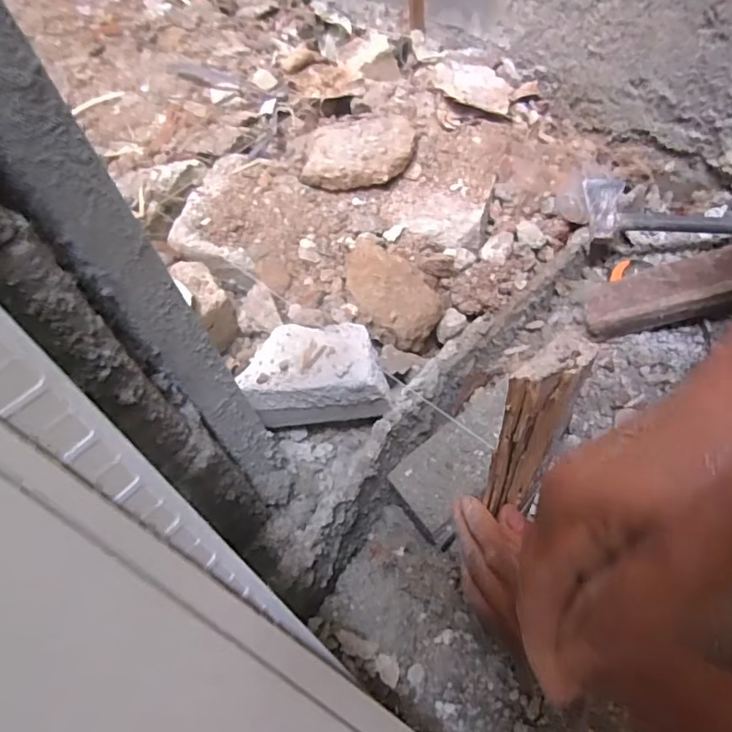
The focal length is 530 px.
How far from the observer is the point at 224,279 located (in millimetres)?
707

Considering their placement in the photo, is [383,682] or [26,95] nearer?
[26,95]

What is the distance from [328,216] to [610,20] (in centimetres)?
47.3

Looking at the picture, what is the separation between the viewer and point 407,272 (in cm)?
61.4

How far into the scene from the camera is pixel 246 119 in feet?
2.691

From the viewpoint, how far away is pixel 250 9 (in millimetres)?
1048

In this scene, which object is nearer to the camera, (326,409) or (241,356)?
(326,409)

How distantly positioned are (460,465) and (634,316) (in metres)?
0.268

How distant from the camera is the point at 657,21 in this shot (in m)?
0.607

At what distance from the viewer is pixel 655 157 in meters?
0.732

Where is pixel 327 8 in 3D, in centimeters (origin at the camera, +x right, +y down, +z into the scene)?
(-7.6, -72.9, 100.6)

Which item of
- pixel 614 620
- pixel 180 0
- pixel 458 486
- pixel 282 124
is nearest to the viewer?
pixel 614 620

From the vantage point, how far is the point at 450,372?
1.975ft

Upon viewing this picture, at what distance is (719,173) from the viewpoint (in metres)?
0.679

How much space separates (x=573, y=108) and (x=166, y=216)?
63.5 centimetres

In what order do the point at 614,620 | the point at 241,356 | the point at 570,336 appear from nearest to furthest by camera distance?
the point at 614,620, the point at 570,336, the point at 241,356

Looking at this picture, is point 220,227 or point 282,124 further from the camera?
point 282,124

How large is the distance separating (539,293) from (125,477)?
0.553 metres

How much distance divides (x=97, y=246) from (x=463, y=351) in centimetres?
39.8

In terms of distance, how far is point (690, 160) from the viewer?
2.307 feet

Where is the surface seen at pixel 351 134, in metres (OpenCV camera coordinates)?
(-0.018, -0.323, 0.702)

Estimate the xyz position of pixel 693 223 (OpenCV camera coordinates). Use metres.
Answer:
(0.416, -0.181, 0.615)

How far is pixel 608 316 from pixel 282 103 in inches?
23.80
